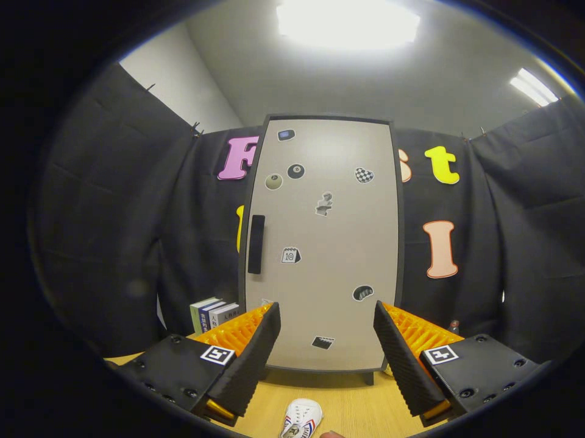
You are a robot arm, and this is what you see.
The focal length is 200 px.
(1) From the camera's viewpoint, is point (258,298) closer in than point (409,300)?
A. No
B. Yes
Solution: B
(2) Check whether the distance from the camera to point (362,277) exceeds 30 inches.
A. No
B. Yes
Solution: A
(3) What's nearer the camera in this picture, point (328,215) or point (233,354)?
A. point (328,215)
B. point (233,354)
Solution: B
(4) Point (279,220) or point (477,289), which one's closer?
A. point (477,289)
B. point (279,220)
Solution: B
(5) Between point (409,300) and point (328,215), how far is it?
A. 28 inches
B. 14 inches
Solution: A
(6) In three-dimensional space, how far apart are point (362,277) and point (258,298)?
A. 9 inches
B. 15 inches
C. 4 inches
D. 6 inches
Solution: A
